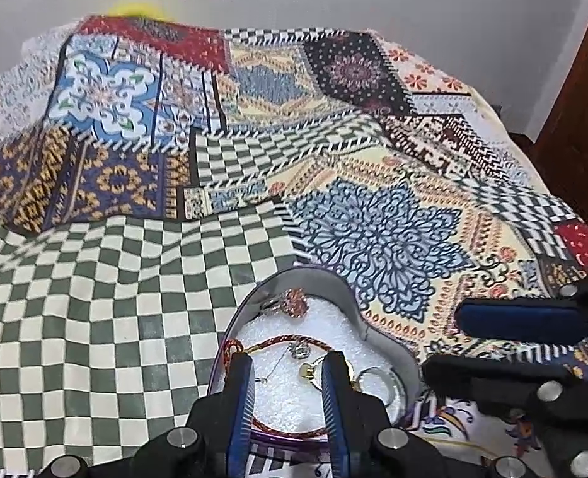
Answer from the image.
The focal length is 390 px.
What's farther from the viewpoint: the point at (489, 48) or the point at (358, 4)?

The point at (489, 48).

What's farther from the viewpoint: the point at (88, 243) or the point at (479, 104)?

The point at (479, 104).

What's farther from the viewpoint: the point at (242, 358) or the point at (581, 435)?

The point at (242, 358).

